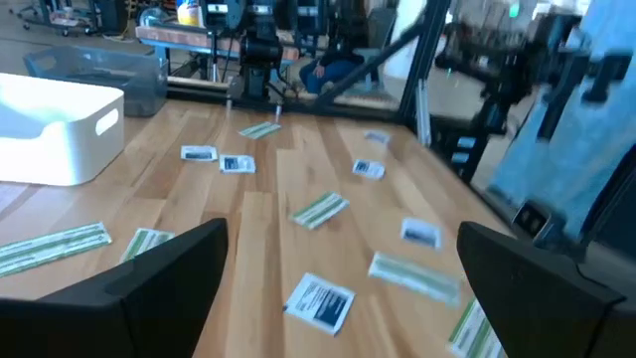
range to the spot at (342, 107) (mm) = 759
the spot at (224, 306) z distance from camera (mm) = 264
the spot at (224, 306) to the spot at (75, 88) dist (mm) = 377
